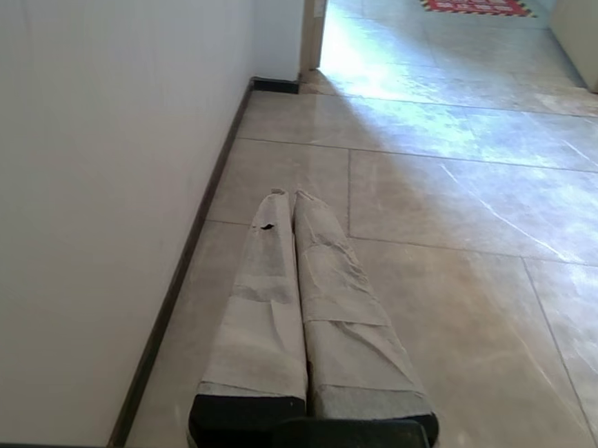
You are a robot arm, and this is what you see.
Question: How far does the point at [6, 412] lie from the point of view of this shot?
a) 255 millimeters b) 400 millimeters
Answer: b

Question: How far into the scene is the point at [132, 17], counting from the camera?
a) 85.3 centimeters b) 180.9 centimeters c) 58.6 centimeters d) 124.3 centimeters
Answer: c

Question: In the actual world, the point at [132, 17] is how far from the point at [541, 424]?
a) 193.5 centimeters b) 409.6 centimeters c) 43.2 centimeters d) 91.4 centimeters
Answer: d

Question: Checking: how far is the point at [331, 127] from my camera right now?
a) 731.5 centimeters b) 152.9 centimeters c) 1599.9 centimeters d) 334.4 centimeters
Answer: b

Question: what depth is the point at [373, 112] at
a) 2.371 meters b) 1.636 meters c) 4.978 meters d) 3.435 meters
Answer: b

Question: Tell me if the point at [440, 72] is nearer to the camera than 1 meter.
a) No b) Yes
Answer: a

